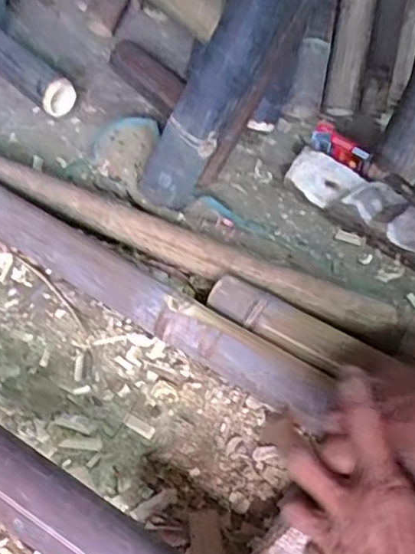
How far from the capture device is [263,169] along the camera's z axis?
90.1 centimetres

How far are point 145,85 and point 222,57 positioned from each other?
290 mm

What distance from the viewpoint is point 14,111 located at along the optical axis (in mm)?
946

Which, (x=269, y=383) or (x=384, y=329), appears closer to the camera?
(x=269, y=383)

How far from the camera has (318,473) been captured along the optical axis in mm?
362

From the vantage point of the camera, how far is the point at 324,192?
2.844 feet

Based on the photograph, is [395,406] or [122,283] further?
[122,283]

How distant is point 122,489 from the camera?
550 millimetres

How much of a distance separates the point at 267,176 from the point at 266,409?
40.1 cm

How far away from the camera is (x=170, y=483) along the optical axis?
0.560m

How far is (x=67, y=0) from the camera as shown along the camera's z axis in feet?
3.913

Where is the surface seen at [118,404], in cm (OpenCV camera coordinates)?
(-9.4, 13.5, 61.0)

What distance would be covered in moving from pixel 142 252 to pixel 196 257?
75mm

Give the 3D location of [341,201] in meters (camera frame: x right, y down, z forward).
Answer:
(0.186, -0.103, 0.842)

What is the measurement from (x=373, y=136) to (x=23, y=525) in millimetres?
849

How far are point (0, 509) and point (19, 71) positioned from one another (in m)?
0.701

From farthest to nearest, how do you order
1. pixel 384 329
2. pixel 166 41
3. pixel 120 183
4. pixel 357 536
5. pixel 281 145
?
pixel 166 41 > pixel 281 145 > pixel 120 183 > pixel 384 329 > pixel 357 536

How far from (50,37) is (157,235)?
57.1 cm

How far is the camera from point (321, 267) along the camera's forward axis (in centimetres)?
78.5

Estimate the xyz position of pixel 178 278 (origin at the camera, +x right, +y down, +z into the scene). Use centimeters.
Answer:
(-3.6, 0.3, 73.6)

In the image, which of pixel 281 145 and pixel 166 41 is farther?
pixel 166 41

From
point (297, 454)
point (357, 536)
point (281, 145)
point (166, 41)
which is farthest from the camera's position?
point (166, 41)

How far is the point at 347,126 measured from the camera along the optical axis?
102.8 centimetres
